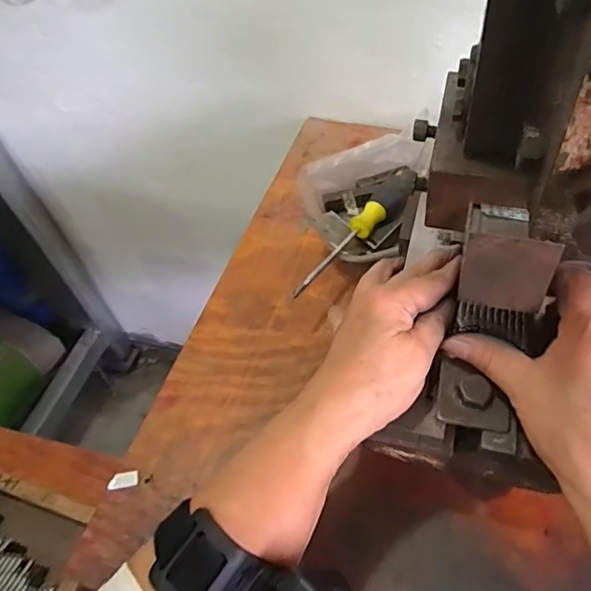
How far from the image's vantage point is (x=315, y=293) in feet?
1.536

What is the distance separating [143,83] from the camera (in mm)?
714

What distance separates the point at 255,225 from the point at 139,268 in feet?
1.995

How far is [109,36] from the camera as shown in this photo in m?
0.639

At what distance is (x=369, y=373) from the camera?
10.79 inches

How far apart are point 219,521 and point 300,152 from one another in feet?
1.390

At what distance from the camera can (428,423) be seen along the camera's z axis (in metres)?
0.294

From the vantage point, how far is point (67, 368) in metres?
1.175

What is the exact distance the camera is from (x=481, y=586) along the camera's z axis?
0.333m

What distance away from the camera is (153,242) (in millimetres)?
1005

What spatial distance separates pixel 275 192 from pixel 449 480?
328mm

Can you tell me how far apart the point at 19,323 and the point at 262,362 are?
35.28 inches

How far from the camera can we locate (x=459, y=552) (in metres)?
0.345

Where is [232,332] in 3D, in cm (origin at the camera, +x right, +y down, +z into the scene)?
(-4.9, 2.6, 46.2)

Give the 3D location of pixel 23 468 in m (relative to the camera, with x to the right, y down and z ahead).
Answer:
(-0.304, 0.189, 0.675)

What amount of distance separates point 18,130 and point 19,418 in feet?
2.002

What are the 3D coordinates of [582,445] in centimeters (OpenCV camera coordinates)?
(13.2, 6.7, 23.7)

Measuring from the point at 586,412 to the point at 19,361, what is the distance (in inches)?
43.82
